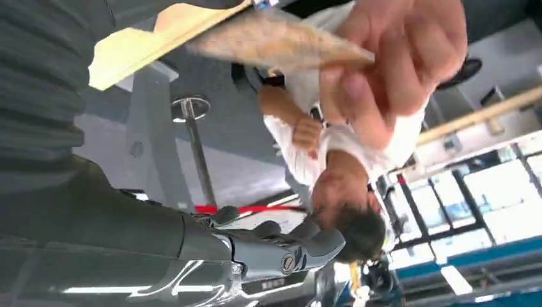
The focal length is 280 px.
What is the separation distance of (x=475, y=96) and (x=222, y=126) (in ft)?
7.20

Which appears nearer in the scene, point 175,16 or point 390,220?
point 175,16

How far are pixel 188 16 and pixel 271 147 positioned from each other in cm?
329.4

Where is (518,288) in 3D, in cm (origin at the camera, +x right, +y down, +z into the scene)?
(287.8, 154.7, 319.4)

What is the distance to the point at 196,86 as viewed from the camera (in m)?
1.98

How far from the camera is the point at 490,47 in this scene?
2222 mm

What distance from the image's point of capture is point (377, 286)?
1.86 metres

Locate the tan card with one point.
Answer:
[275, 41]

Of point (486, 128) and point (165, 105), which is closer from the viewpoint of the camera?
point (165, 105)

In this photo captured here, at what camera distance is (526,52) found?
2.10 metres

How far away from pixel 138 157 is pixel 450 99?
239.2 centimetres

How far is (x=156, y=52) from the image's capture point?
536 mm

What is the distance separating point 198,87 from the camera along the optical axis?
200.0 centimetres

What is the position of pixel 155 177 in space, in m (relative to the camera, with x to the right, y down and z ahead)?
(-0.573, 0.108, 1.368)

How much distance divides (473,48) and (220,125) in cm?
228.9

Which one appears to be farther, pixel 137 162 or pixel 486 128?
pixel 486 128

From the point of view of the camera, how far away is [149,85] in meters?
1.55

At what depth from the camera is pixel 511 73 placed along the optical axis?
2.12 meters
